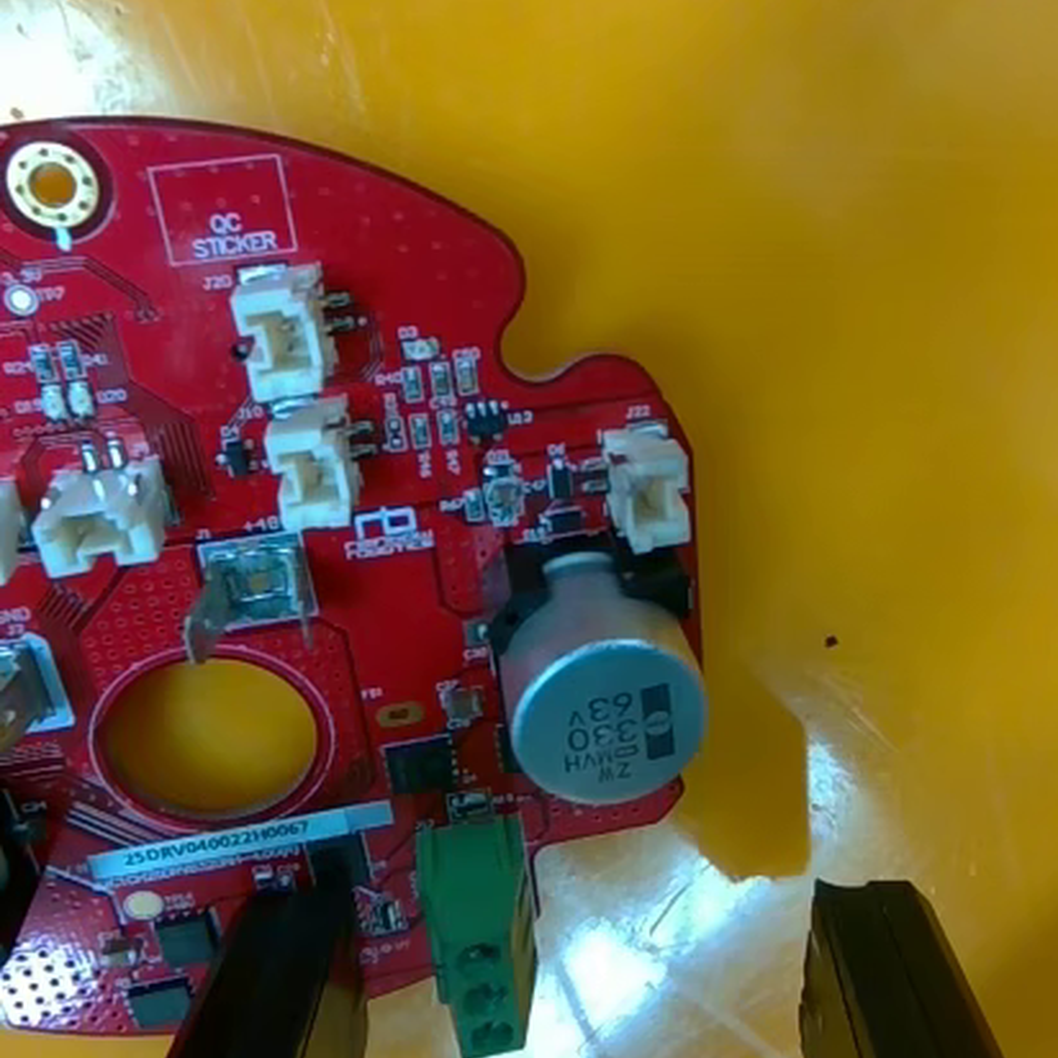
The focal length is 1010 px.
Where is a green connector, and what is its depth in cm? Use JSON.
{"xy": [476, 902], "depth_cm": 9.4}
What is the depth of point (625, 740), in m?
0.08
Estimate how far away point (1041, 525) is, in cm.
10.9
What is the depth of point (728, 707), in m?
0.11
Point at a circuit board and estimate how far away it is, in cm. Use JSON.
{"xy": [121, 347], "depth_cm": 7.6}
